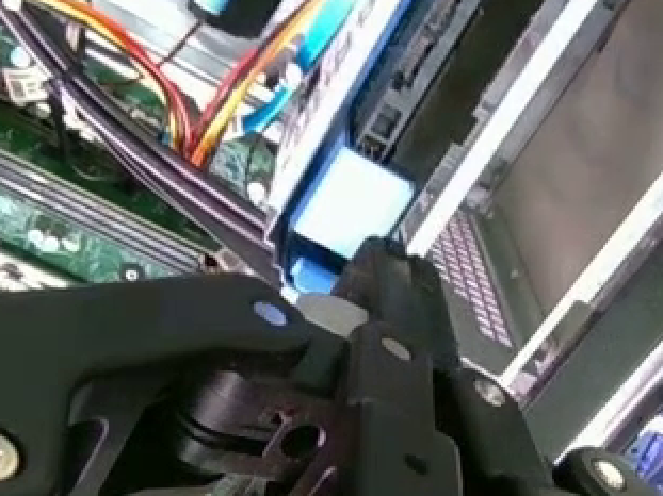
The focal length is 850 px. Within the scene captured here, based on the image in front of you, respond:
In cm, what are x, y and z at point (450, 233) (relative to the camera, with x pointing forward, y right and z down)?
(33.6, 4.7, -0.5)

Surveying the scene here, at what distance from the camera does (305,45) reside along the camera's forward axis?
0.935 ft

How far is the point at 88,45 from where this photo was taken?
0.351 m

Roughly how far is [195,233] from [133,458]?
0.806 feet

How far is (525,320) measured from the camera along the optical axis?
0.285 metres

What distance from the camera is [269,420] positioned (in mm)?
113

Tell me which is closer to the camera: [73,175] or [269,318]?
[269,318]

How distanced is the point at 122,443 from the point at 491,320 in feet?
0.631

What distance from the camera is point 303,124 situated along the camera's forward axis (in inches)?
9.78

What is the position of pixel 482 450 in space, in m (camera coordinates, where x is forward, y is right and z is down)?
(0.110, 0.020, 0.027)

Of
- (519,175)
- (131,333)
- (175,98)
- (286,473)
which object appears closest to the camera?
(131,333)

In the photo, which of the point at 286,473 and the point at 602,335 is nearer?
the point at 286,473

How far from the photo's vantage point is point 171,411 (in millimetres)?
109

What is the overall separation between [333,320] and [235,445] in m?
0.030

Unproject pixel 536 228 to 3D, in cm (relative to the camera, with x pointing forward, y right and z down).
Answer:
(31.8, 7.6, -0.7)

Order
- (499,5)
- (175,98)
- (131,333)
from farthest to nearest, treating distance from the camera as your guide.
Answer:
1. (175,98)
2. (499,5)
3. (131,333)

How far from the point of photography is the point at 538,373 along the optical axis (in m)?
0.228

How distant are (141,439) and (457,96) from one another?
13.3cm

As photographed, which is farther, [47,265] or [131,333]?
[47,265]

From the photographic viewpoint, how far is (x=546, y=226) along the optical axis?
0.311 meters

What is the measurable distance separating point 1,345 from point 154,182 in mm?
221

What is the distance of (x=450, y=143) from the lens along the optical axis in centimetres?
21.8

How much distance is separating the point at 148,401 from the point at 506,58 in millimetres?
142
